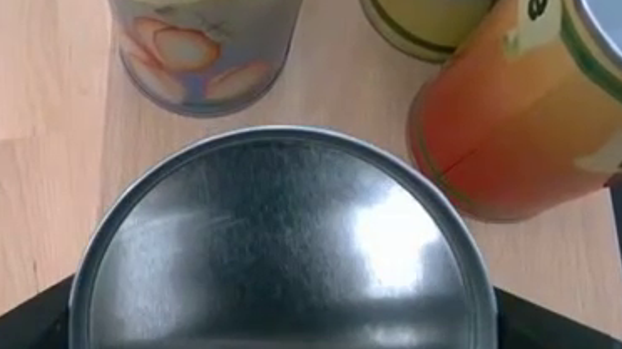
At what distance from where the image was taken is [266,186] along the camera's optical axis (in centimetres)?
9.2

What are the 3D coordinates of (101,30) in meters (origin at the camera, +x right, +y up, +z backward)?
(-0.147, 0.101, -0.369)

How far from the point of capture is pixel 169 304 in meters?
0.084

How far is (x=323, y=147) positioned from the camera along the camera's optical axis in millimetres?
96

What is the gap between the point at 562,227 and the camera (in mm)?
219

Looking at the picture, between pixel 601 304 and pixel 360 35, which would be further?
pixel 360 35

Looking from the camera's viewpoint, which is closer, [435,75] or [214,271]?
[214,271]

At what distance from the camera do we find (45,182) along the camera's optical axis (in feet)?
1.080

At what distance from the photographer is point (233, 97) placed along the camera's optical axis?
0.650 feet

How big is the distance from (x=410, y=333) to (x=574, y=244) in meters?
0.153

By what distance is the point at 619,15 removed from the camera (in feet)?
0.434

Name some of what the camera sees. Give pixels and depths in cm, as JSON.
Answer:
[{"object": "orange-labelled can", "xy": [572, 62], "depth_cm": 14.0}]

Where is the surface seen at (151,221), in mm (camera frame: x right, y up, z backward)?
(-27, -8, -87)

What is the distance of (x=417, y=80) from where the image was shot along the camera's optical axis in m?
0.231

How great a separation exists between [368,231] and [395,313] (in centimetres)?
1.4

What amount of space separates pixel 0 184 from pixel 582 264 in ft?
1.042

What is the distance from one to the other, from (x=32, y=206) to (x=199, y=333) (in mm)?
288
